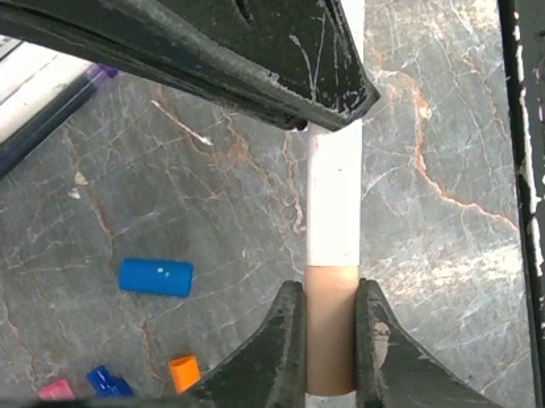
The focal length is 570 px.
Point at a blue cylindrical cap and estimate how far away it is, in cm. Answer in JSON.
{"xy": [148, 277], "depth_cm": 25.6}
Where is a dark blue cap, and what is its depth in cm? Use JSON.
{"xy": [108, 382], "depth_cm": 26.4}
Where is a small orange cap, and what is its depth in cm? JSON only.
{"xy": [182, 366], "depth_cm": 26.5}
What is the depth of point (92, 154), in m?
0.261
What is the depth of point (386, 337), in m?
0.103
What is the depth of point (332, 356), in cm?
12.9
